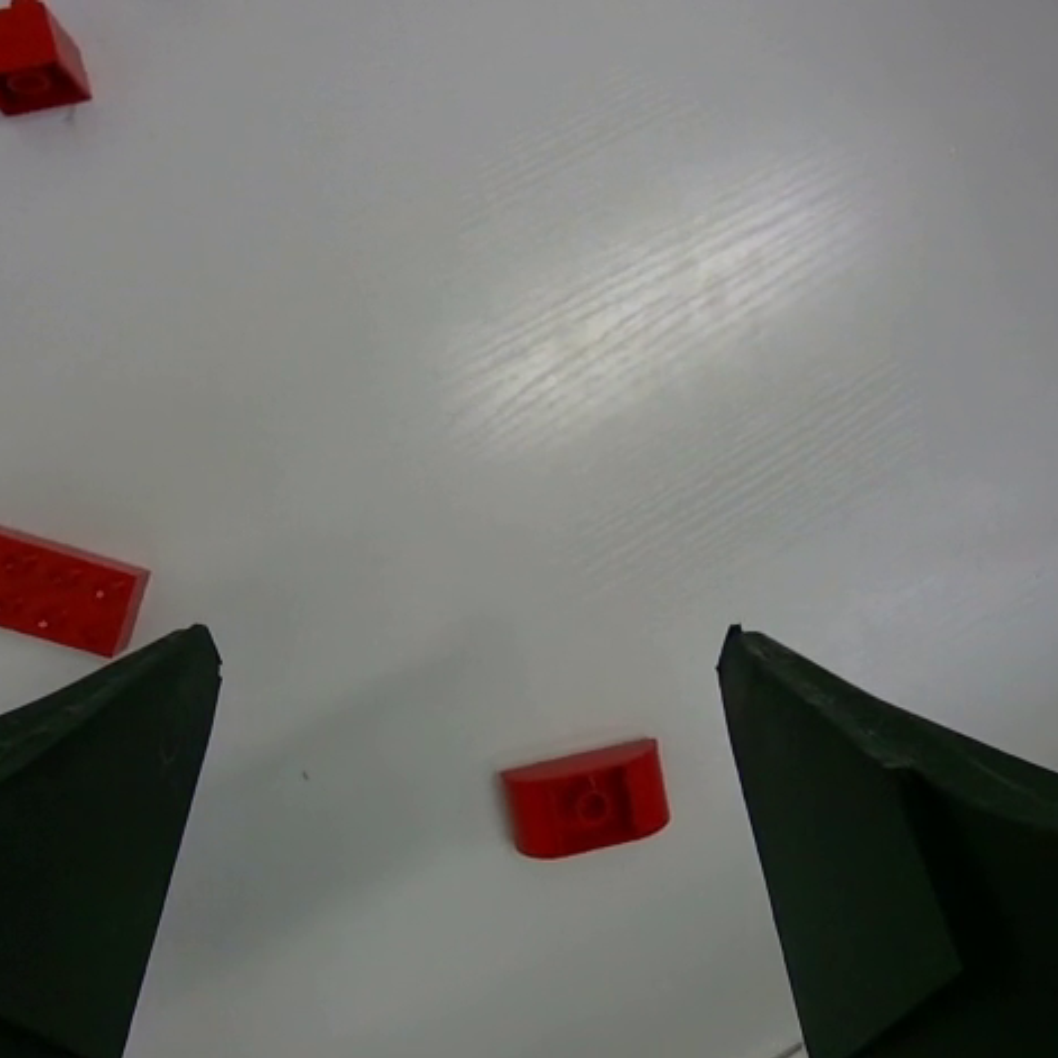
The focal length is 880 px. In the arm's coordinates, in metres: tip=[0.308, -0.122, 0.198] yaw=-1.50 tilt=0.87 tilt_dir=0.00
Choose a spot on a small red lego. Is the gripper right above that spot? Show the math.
Small red lego: at (19, 57)
Going straight down, the gripper lands at: (444, 586)
Gap right in the picture ≈ -0.138 m
Gap up in the picture ≈ 0.176 m
Picture right, in the arm's axes = (cos(yaw), sin(yaw)) = (cos(-1.50), sin(-1.50)) = (0.071, -0.997)
Picture up, in the arm's axes = (-sin(yaw), cos(yaw)) = (0.997, 0.071)
Move = gap right × picture right + gap up × picture up = -0.138 × (0.071, -0.997) + 0.176 × (0.997, 0.071) = (0.166, 0.150) m
Target = tip + move = (0.308, -0.122) + (0.166, 0.150) = (0.474, 0.028) m
Distance to move = √(0.166² + 0.150²) = 0.224 m
Lined up (within 0.02 m)? 0.224 ≥ 0.02, so no
